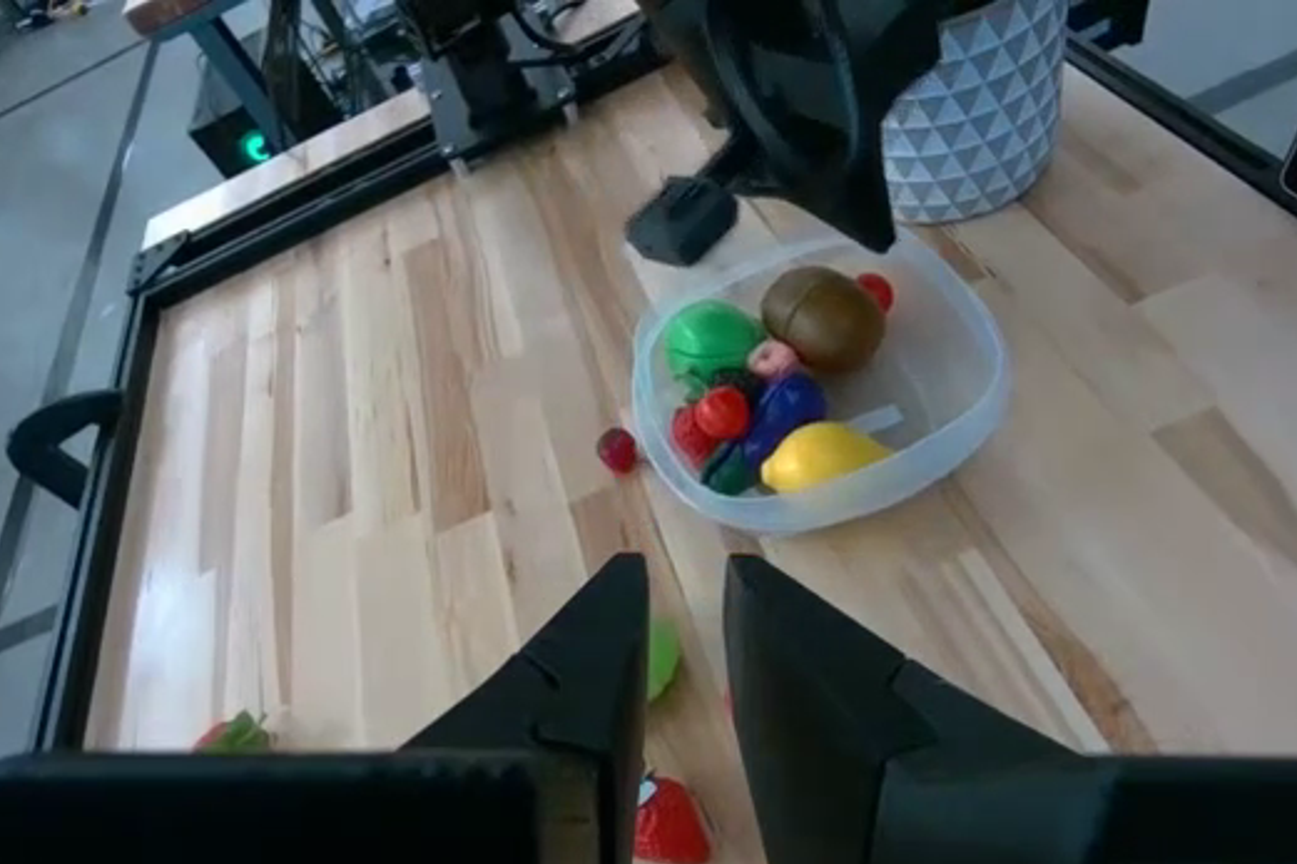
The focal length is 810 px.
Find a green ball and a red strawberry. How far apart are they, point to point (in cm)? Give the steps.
Green ball: at (715, 334), depth ≈ 41.9 cm
Red strawberry: at (673, 835), depth ≈ 31.0 cm
Offset across the image ≈ 21.1 cm
Depth offset = 41.9 − 31.0 = 10.9 cm
Distance = √(offset across the image² + depth offset²) = √(21.1² + 10.9²) = 23.7 cm
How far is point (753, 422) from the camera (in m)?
0.390
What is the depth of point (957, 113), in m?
0.413
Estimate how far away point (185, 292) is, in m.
0.714
